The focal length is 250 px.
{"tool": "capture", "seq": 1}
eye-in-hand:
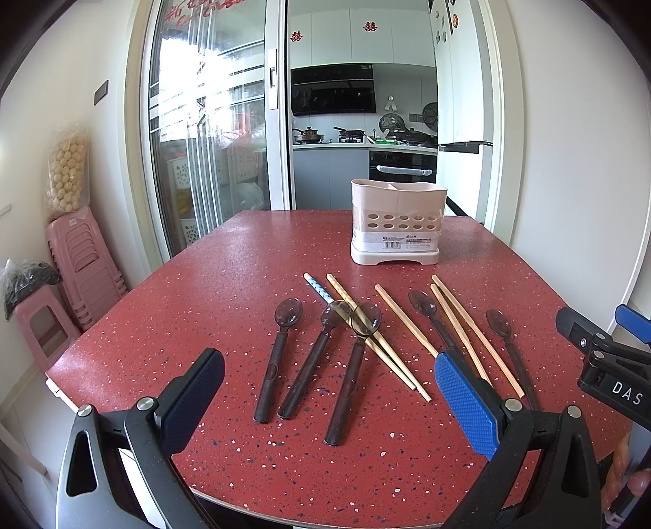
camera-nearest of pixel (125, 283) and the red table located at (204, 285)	red table located at (204, 285)
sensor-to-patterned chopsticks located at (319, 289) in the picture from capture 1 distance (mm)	340
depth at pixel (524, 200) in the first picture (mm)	517
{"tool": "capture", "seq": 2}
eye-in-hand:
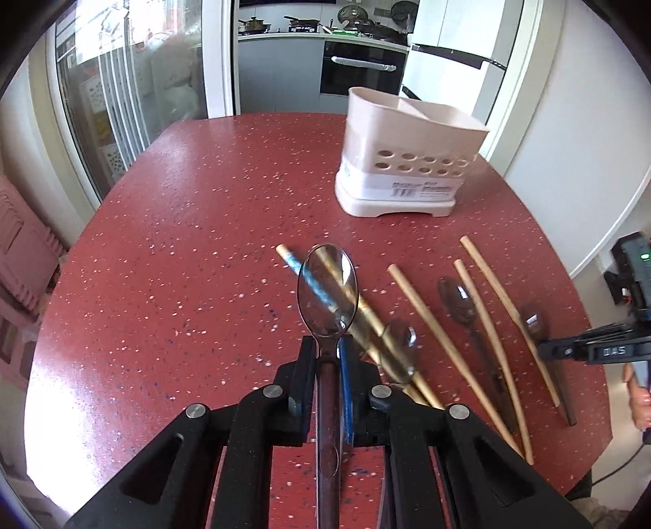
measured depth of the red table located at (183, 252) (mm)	229
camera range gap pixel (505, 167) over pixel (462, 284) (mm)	235
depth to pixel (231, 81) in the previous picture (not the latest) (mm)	604
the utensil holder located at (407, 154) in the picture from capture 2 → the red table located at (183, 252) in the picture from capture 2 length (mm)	245
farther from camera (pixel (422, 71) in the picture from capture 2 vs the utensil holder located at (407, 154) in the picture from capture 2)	pixel (422, 71) in the picture from capture 2
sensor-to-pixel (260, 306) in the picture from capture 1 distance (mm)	320
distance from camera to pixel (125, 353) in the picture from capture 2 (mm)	161
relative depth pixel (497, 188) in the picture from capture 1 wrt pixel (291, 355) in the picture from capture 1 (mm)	300
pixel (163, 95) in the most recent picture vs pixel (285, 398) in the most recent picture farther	pixel (163, 95) in the most recent picture
